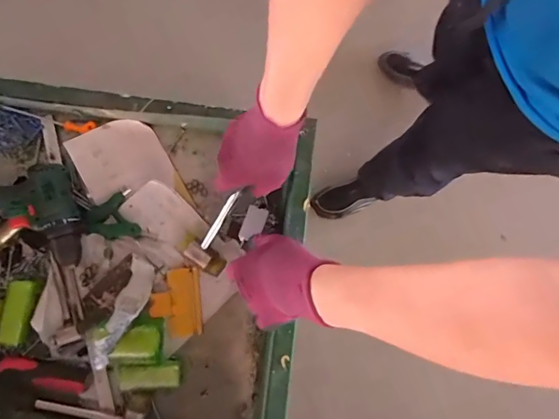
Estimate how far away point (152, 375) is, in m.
0.564
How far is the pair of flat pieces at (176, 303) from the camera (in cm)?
60.9
